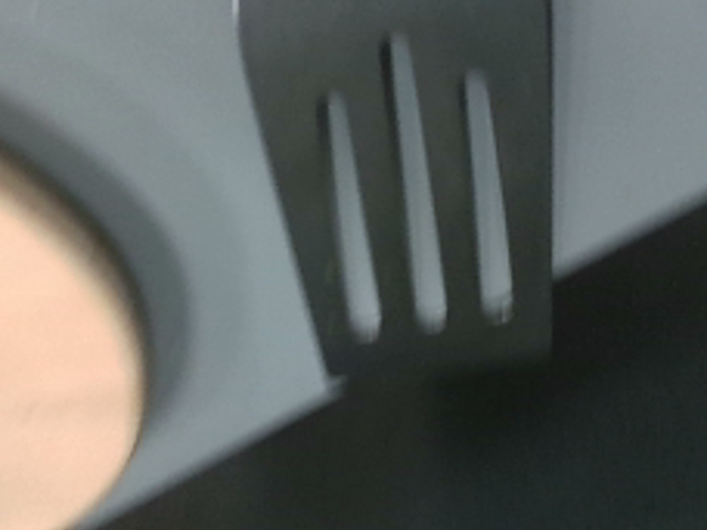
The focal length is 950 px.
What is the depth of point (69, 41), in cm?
13.3
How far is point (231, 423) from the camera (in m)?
0.180
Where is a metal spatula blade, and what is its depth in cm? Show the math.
Position in the image: (395, 26)
Endpoints: (262, 124), (549, 101)
Span in the image = √((549 − 262)² + (124 − 101)²) = 288 px
Real span ≈ 4.2 cm
Depth = focal length × real span ÷ span in the image = 950 × 4.2 ÷ 288 = 13.9 cm
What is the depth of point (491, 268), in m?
0.160
